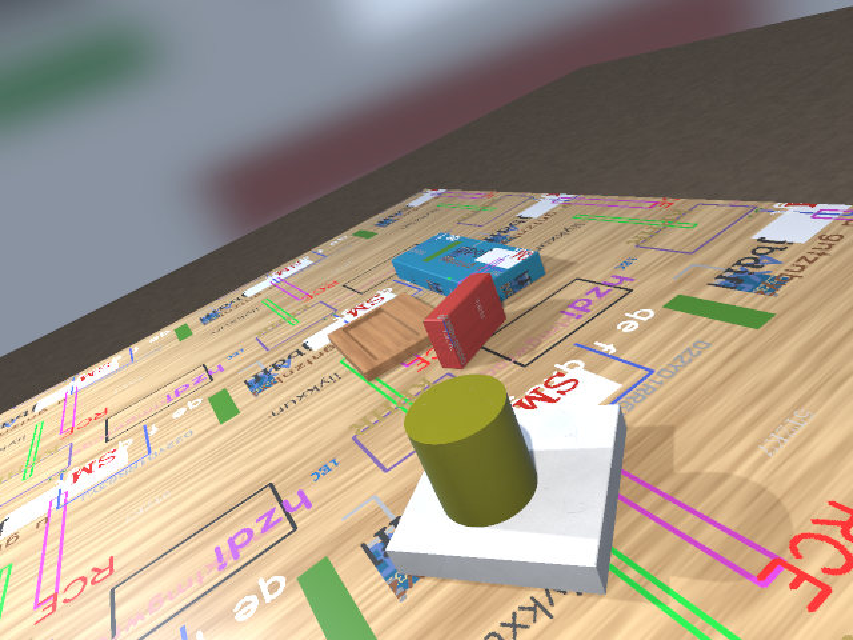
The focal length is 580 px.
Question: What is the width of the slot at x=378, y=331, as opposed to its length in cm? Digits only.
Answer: 4

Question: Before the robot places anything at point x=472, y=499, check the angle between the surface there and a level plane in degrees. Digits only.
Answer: 90

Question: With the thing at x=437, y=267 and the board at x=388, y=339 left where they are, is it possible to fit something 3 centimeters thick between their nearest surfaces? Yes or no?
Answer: no

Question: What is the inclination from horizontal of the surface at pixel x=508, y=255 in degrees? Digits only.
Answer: 0

